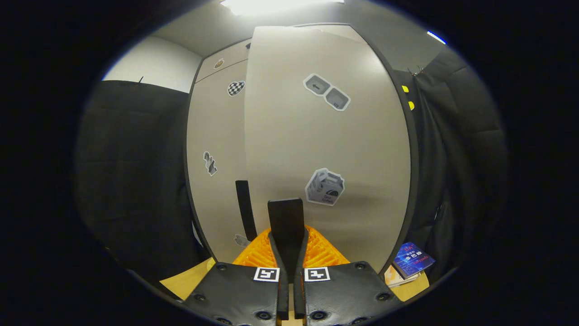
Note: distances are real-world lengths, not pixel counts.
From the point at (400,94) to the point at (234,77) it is thirteen inches.
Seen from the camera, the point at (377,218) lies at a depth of seven inches.
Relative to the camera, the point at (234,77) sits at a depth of ten inches.
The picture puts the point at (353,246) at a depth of eight inches.
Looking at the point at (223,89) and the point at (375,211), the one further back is the point at (223,89).
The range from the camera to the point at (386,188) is seven inches.
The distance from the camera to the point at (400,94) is six inches.
